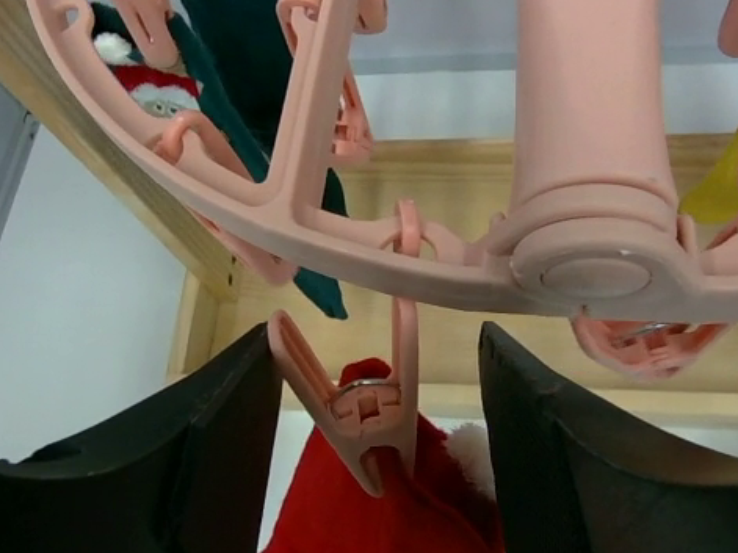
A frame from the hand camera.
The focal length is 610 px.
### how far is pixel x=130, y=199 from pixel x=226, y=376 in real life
31.8 centimetres

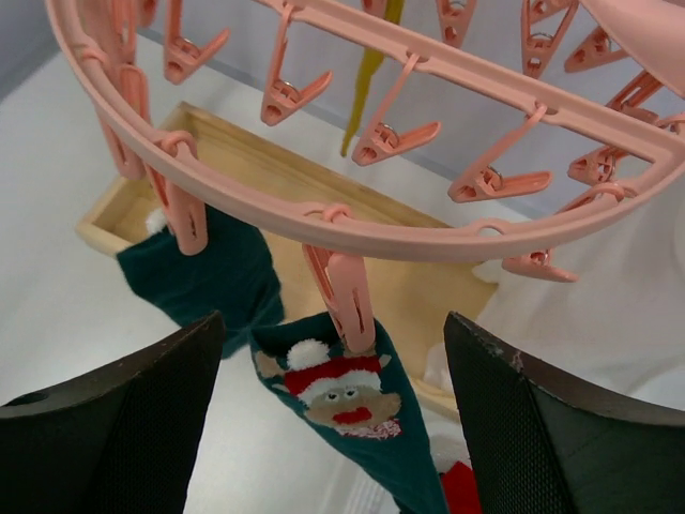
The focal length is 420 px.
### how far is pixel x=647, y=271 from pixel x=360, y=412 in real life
23.2 centimetres

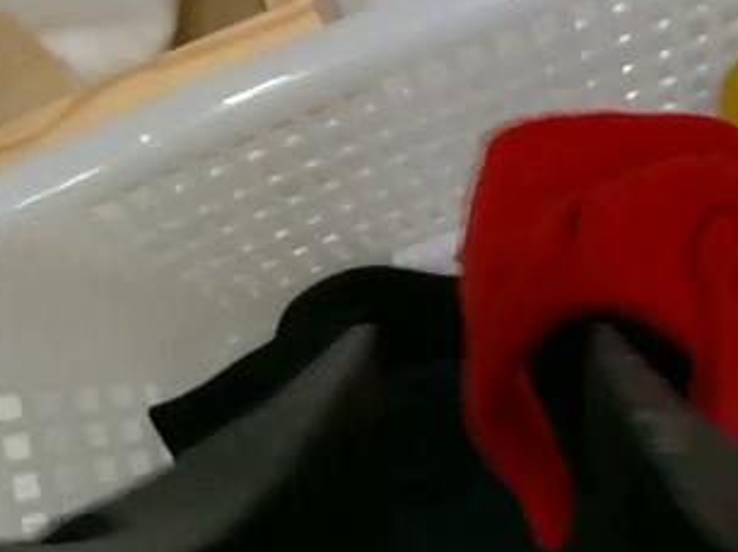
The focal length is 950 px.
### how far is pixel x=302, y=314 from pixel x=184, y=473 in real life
21.8 centimetres

